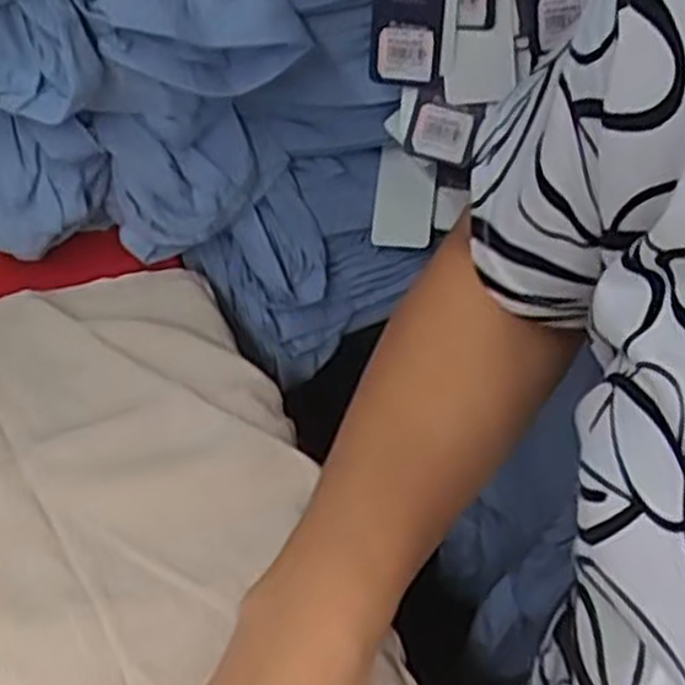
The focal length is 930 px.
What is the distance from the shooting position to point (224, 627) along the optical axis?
442mm

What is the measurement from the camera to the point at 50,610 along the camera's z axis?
0.44 meters

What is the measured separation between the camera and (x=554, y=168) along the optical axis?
318 millimetres

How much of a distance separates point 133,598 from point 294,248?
0.30m

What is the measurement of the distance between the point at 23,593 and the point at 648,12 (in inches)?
14.71

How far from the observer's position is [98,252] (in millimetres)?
624

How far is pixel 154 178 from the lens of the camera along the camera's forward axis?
0.58 meters

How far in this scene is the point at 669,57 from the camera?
0.25 metres

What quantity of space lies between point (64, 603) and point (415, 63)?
0.37 metres

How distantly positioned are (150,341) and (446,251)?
22.8 centimetres

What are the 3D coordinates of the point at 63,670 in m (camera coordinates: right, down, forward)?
(-0.123, 0.144, 0.422)

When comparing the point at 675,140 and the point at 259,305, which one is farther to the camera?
the point at 259,305

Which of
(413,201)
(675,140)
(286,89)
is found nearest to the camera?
(675,140)

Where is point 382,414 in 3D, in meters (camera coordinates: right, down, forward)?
(0.016, 0.029, 0.378)

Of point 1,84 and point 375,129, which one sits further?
point 375,129

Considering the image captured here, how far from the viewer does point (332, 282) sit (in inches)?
27.86

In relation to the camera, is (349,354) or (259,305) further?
(349,354)

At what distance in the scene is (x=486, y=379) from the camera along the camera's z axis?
1.235ft

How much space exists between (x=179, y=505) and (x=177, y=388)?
0.08 m

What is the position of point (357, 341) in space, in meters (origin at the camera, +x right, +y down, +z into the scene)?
(0.012, -0.001, 0.754)

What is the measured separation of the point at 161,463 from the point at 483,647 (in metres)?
0.39

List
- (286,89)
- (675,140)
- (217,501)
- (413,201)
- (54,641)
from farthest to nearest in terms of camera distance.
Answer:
1. (413,201)
2. (286,89)
3. (217,501)
4. (54,641)
5. (675,140)

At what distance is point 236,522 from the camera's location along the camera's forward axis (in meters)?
0.48
